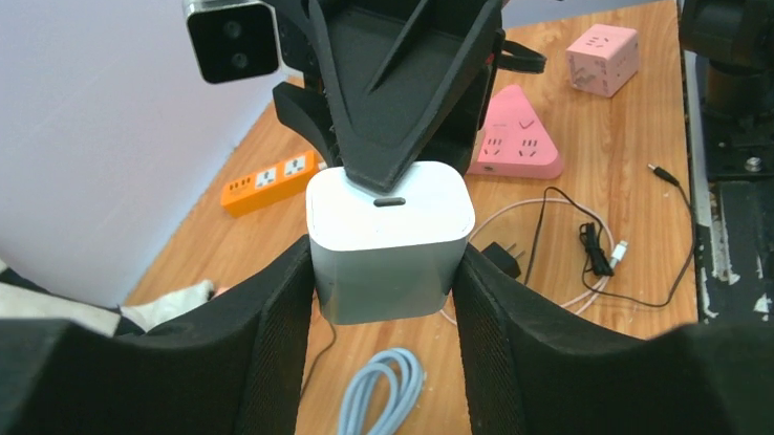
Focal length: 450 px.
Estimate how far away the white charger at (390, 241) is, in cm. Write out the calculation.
Physical size ≈ 3.8 cm
Edges: (311, 248), (466, 236)
Size in the image = √((466 - 311)² + (248 - 236)²) = 155 px
Depth = focal length · physical size / size in the image = 450 · 3.8 / 155 = 11.0 cm
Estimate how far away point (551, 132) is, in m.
0.555
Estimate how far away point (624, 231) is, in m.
0.428
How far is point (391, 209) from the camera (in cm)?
11.3
